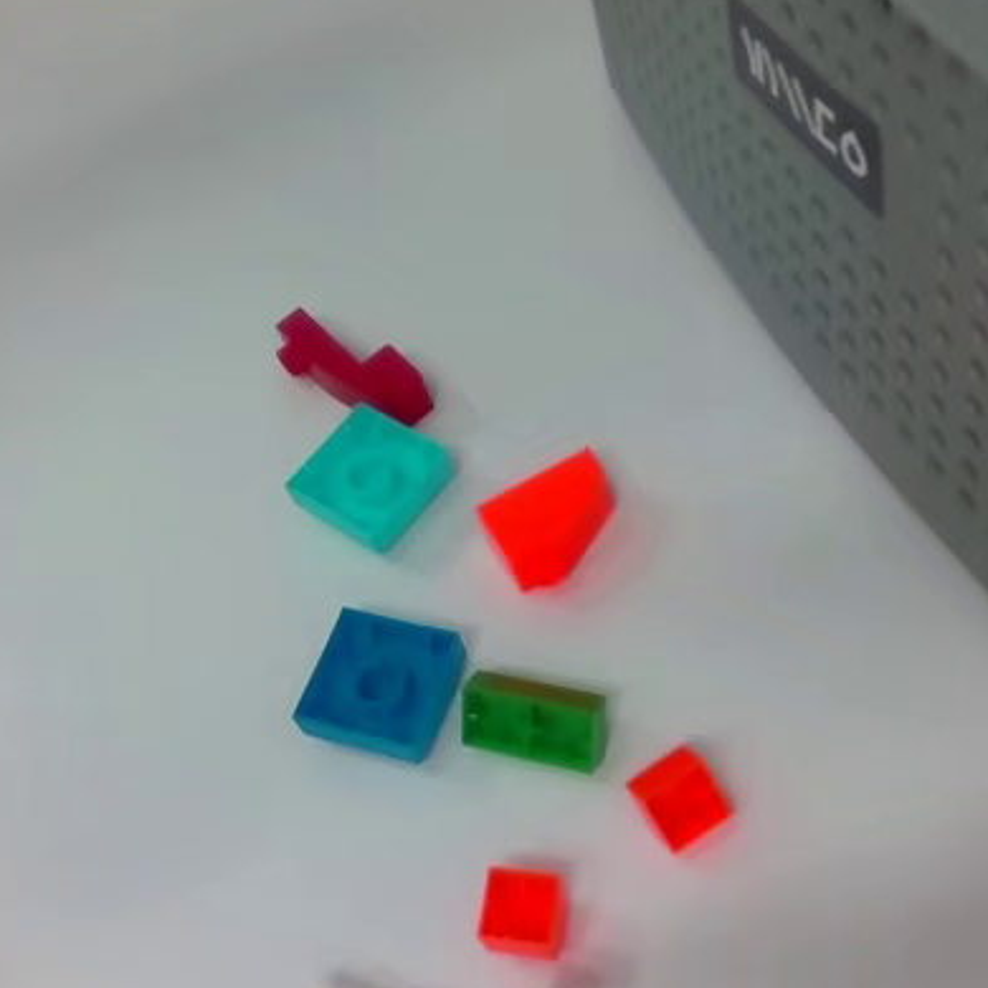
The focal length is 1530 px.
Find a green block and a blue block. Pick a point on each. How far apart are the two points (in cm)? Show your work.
Green block: pixel (520, 718), depth: about 34.6 cm
Blue block: pixel (383, 680), depth: about 36.0 cm
Difference in the image plane: about 3.1 cm
Depth difference = 36.0 - 34.6 = 1.4 cm
Total distance = sqrt(difference in the image plane^2 + depth difference^2) = sqrt(3.1^2 + 1.4^2) = 3.4 cm
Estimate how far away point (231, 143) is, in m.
0.503
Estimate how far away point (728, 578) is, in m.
0.360
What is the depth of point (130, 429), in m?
0.444
